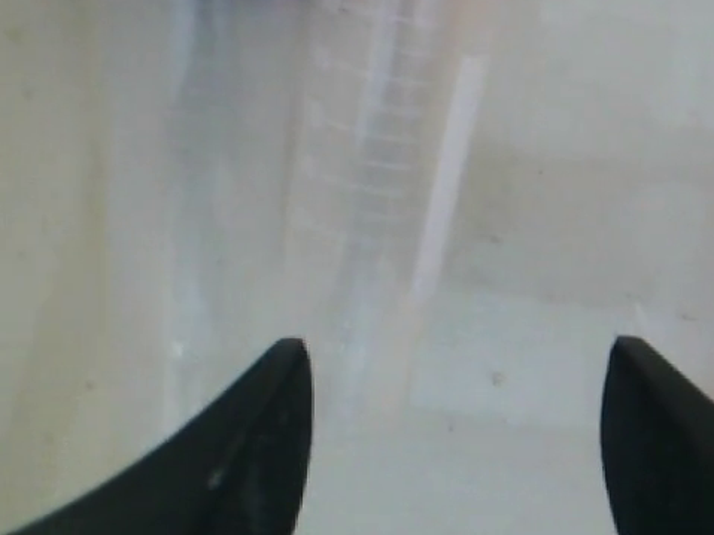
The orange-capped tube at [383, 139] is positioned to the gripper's left.
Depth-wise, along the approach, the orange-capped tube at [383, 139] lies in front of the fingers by 1.3 inches.
